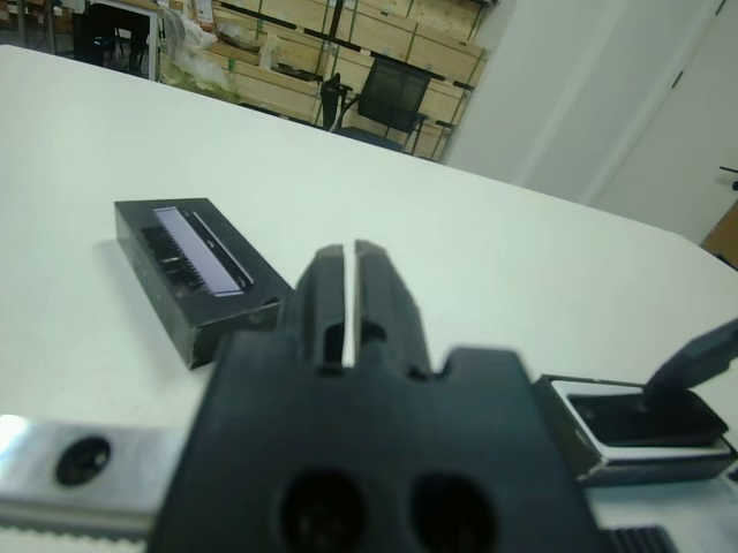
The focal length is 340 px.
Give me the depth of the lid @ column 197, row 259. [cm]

about 16.8 cm

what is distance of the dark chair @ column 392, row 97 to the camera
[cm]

about 229.7 cm

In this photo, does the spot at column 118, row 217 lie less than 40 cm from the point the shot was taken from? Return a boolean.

true

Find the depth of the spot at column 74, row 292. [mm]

about 163 mm

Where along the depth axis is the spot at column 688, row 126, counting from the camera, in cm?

about 213.7 cm

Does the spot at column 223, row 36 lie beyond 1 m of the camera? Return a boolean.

true

